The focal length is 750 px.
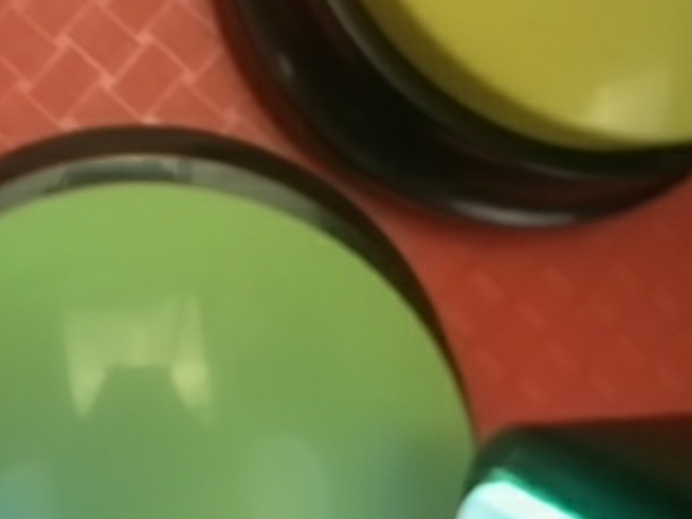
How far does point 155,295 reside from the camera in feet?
0.240

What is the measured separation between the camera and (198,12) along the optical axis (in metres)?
0.107

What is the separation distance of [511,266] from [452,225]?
0.038ft

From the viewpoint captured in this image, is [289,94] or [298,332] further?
[289,94]

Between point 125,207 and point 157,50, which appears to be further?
point 157,50

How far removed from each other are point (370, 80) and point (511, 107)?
0.054 feet

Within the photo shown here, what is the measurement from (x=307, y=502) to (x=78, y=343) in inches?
1.12

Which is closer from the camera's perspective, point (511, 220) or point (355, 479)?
point (355, 479)

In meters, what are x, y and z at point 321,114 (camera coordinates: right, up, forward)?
(-0.003, 0.019, 0.099)

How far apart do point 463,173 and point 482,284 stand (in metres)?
0.025

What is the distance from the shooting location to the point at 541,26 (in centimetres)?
8.3

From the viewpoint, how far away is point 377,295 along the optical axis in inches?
3.17

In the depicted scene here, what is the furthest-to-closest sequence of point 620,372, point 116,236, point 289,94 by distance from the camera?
point 620,372 → point 289,94 → point 116,236

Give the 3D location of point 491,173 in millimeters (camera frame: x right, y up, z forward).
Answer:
(18, 11, 99)

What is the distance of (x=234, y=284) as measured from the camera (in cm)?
7.6

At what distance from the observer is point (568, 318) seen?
0.405 ft

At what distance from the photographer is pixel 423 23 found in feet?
0.265

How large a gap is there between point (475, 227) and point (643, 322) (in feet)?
0.105

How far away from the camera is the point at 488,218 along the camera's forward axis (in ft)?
0.354

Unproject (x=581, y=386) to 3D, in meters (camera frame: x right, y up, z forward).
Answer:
(0.037, -0.020, 0.124)

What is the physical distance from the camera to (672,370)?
5.06 inches

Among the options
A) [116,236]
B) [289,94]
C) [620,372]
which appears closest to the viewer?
[116,236]
